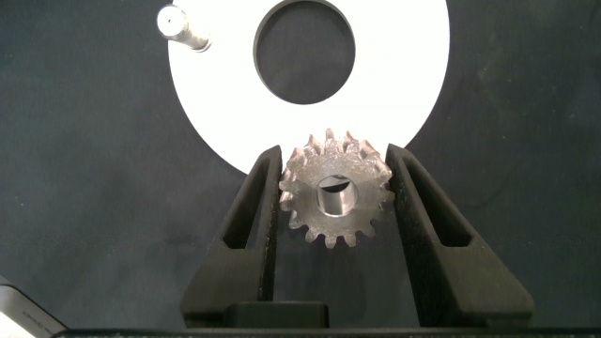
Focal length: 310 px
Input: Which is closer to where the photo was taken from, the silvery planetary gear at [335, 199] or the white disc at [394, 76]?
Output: silvery planetary gear
